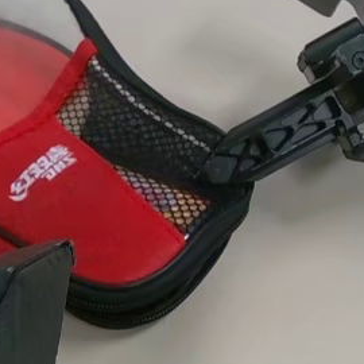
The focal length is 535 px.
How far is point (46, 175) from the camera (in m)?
0.254
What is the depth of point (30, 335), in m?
0.078
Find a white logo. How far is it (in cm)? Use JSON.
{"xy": [43, 170], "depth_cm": 25.6}
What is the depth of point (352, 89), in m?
0.226
